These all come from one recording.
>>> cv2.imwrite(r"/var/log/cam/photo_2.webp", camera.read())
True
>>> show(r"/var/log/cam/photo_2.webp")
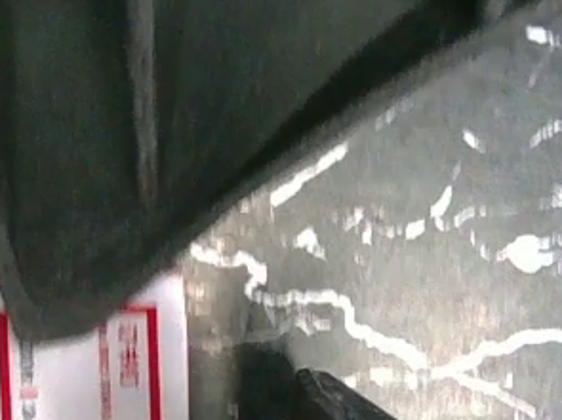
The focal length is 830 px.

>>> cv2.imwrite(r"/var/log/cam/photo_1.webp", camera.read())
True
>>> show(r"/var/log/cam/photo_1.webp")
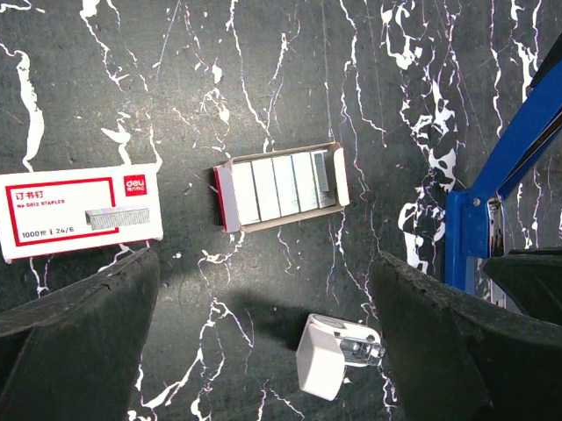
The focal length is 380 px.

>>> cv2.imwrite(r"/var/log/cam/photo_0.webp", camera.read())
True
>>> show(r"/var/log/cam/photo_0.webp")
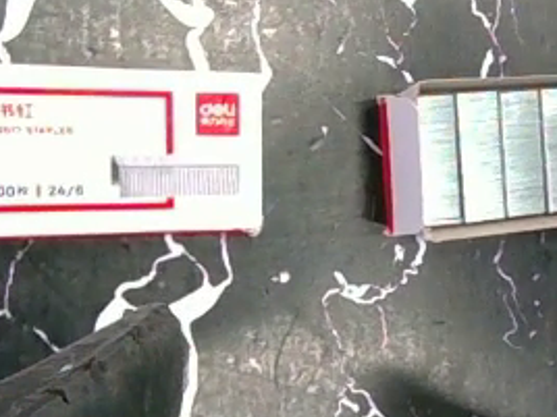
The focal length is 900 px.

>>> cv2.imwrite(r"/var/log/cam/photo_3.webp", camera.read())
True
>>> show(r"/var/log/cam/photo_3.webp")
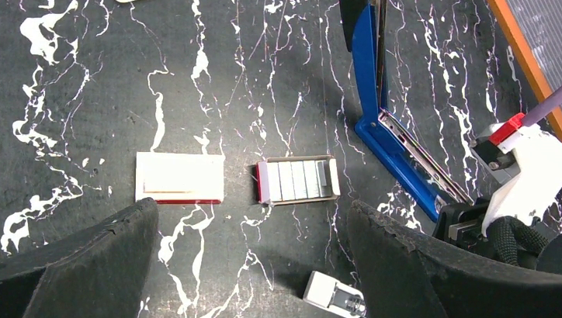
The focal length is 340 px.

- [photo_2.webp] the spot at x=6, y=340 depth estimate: 137 millimeters.
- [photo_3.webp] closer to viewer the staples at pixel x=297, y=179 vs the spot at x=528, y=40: The staples at pixel x=297, y=179.
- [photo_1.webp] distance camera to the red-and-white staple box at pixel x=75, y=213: 169 millimeters.
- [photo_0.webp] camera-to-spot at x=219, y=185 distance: 214 millimeters.
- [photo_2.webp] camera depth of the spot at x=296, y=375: 144 millimeters.
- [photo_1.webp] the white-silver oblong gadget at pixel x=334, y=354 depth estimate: 178 millimeters.
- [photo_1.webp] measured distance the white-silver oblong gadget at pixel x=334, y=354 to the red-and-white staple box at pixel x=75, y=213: 136 millimeters.
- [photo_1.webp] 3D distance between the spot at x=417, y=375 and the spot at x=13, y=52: 205 millimeters.
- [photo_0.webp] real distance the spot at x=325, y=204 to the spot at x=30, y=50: 78 millimeters.
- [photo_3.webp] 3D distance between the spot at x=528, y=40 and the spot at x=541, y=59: 33 millimeters.
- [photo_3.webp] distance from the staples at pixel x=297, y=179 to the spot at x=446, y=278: 238 millimeters.
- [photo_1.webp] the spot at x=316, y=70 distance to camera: 232 millimeters.
